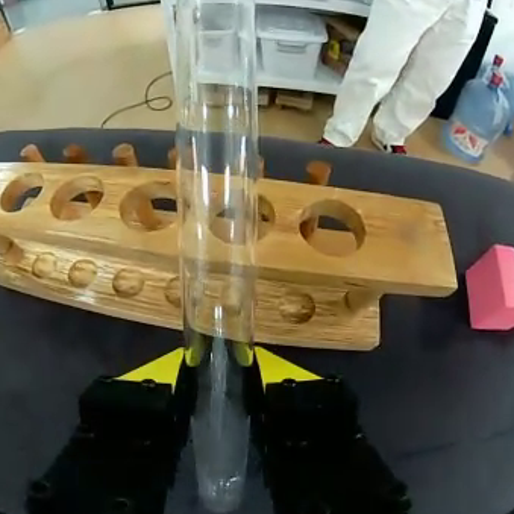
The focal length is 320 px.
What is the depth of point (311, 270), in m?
0.089
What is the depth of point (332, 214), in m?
0.104
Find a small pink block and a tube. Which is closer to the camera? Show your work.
Small pink block: pixel (499, 305), depth ≈ 13.1 cm
Tube: pixel (220, 162), depth ≈ 7.9 cm
Comparison: 7.9 < 13.1
Closer: tube
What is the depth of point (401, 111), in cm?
102.8
